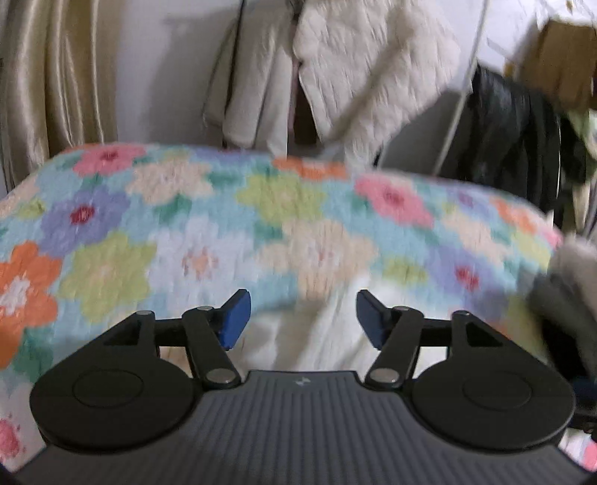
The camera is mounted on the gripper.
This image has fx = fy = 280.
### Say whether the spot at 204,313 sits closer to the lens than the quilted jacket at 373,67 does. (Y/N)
Y.

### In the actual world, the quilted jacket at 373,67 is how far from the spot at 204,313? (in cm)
75.5 centimetres.

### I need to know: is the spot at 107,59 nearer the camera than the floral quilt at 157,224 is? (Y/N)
N.

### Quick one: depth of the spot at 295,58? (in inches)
24.1 inches.

